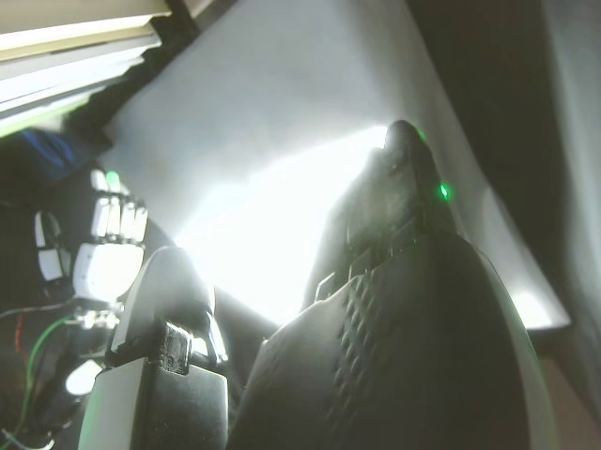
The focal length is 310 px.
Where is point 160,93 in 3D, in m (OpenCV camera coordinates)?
(-0.182, -0.165, 0.347)

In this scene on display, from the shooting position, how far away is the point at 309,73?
295mm

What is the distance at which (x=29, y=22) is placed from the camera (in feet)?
0.487

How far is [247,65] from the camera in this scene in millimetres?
305

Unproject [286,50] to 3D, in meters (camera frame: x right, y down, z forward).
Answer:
(-0.032, -0.177, 0.288)

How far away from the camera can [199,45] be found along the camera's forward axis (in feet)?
1.004

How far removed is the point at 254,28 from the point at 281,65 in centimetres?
3.8

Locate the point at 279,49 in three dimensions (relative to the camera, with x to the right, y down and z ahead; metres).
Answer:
(-0.040, -0.179, 0.289)

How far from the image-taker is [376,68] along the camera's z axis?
0.951ft

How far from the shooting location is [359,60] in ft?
0.930

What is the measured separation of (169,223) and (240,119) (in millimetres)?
215

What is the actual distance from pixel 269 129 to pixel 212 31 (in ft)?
0.338

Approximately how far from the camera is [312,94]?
30.6 centimetres

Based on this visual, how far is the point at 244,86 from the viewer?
31.8cm

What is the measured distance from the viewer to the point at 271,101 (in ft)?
1.047
